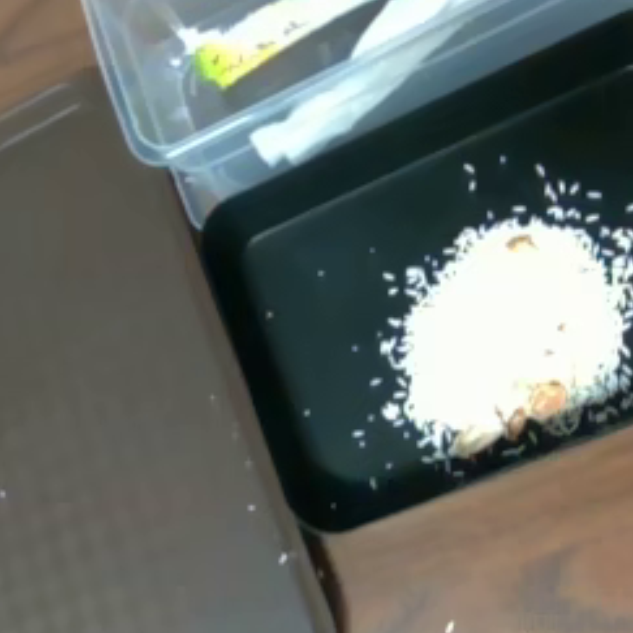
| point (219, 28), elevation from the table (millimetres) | 29 |
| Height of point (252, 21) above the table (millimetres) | 36 |
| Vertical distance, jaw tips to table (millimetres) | 348 |
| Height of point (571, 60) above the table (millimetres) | 18 |
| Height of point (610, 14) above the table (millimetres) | 27 |
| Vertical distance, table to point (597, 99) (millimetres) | 0 |
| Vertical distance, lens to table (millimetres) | 443 |
